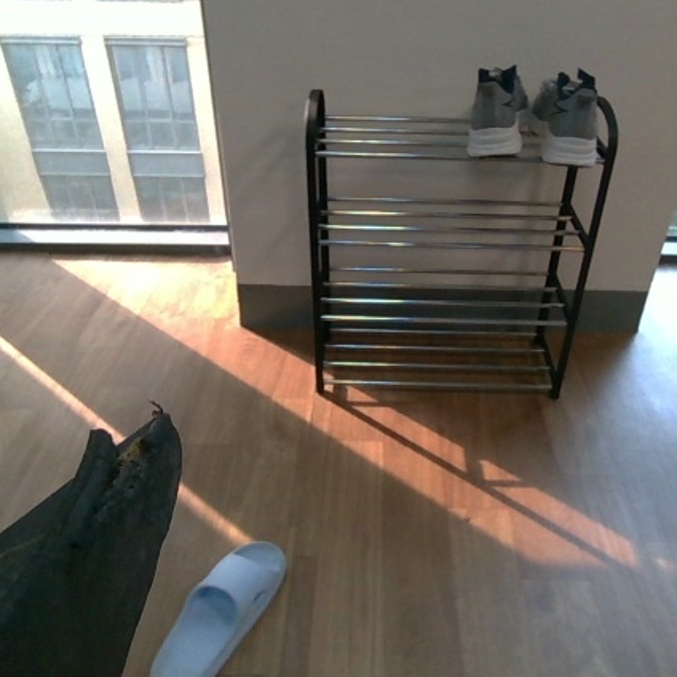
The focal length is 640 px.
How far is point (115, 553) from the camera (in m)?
0.080
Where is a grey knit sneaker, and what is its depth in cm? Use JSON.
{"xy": [498, 106], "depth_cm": 95.6}
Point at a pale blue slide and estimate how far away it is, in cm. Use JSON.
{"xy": [225, 604], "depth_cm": 80.0}
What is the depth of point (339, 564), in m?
0.898
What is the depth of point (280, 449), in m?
1.071
